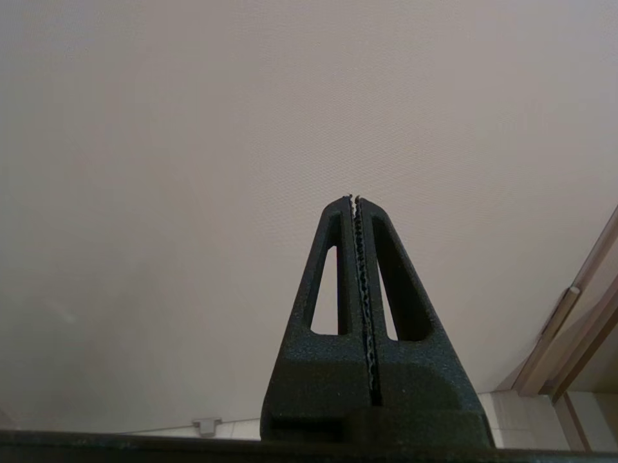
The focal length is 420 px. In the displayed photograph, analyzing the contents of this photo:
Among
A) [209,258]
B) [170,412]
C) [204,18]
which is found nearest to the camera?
[204,18]

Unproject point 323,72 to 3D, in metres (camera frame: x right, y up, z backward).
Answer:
(0.012, 0.138, -0.362)

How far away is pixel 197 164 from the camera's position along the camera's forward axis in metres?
0.412

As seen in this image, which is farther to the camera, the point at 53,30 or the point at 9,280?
the point at 9,280

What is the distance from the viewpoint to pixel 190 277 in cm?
51.9

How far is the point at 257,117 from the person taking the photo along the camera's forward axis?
1.261 ft

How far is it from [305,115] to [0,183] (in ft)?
1.028

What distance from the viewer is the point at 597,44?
0.363 metres

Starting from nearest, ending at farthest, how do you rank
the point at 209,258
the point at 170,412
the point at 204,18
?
1. the point at 204,18
2. the point at 209,258
3. the point at 170,412

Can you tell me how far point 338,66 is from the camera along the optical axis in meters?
0.360

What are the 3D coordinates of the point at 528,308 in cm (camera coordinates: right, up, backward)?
(33.1, -11.7, -62.0)

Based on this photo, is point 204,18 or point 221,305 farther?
point 221,305

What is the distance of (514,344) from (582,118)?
417 mm

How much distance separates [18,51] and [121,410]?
624 mm

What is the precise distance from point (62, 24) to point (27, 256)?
0.278 metres

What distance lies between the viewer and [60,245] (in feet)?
1.552

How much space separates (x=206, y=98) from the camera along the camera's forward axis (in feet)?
1.211

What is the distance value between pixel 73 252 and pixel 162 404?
1.301ft

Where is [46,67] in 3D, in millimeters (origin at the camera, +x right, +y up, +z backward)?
(-220, 138, -347)

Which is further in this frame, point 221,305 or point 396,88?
point 221,305

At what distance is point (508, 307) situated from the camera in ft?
2.010

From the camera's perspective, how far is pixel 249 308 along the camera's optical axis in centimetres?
56.9

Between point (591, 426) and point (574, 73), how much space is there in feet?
2.119
